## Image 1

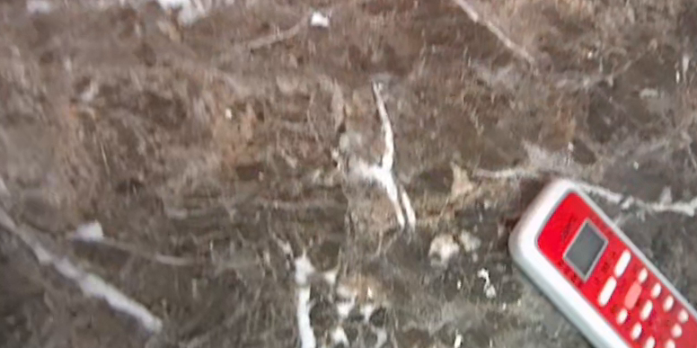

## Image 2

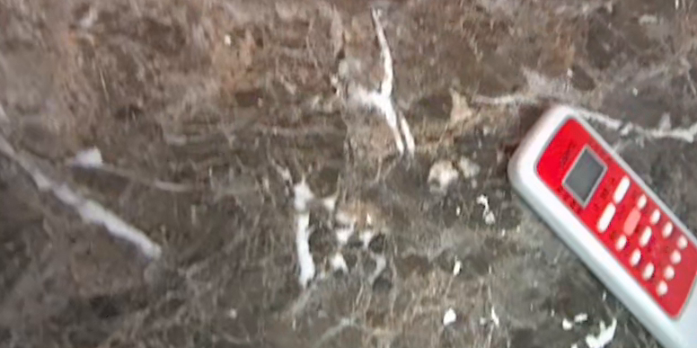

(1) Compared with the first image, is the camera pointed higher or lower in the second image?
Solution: lower
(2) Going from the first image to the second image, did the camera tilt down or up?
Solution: down
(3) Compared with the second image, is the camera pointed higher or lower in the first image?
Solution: higher
